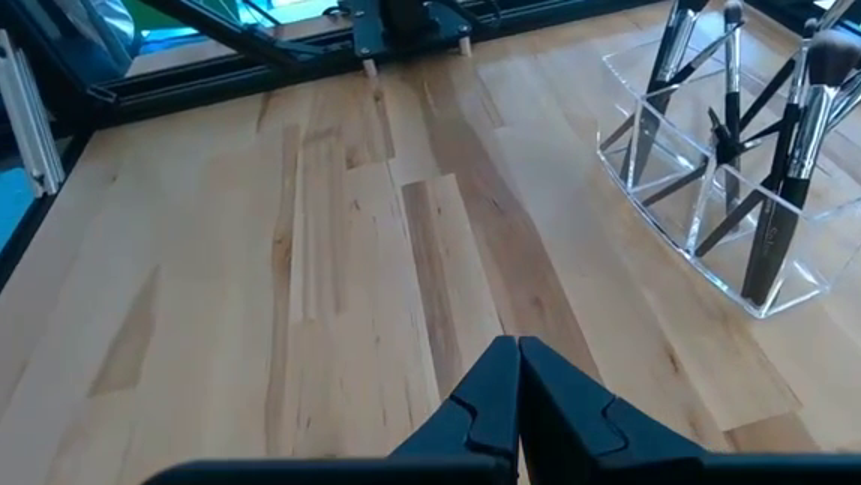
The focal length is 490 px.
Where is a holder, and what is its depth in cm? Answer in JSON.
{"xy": [705, 212], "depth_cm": 31.9}
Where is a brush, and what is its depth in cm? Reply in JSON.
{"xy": [836, 51], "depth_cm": 22.6}
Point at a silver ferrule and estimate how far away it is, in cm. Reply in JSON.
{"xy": [813, 126], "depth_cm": 23.6}
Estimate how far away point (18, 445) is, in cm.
27.4
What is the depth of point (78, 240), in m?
0.388
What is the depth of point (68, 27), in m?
0.475
